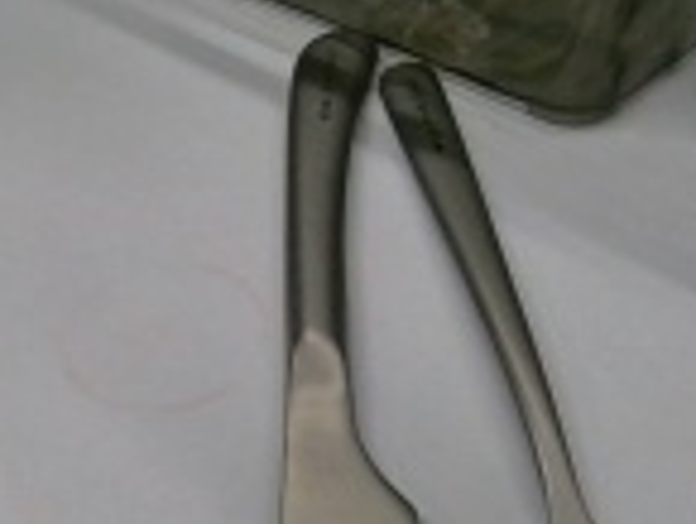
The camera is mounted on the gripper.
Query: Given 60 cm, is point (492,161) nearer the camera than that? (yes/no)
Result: yes
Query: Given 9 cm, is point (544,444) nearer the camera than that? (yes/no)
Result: no
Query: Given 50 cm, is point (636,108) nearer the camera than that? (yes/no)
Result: yes
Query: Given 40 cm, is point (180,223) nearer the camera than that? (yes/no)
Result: yes
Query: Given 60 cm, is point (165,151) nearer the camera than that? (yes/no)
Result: yes
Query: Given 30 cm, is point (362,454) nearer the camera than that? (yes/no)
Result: yes
